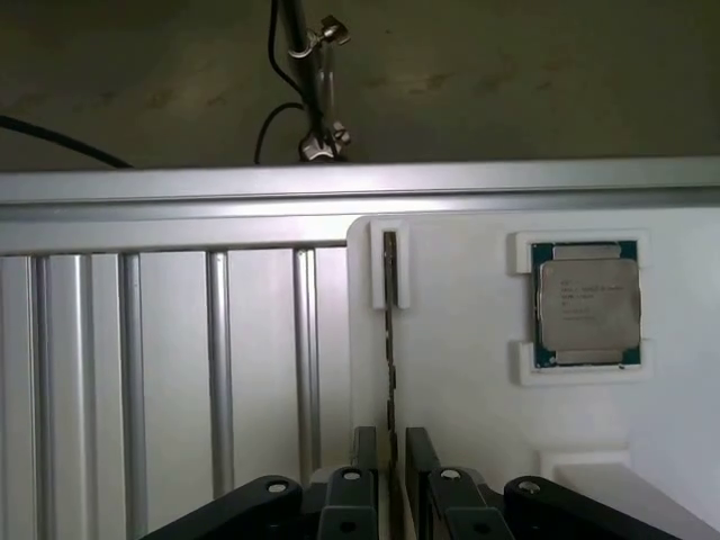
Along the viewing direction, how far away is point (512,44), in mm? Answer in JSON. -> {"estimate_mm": 1100}
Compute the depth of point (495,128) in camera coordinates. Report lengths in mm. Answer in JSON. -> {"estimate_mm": 1083}
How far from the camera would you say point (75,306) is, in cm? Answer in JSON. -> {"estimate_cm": 19.8}
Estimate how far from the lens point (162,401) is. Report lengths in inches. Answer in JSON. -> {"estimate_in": 7.8}
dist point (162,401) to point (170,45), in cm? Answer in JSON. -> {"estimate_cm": 114.1}
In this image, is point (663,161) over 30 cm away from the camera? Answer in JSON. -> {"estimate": false}
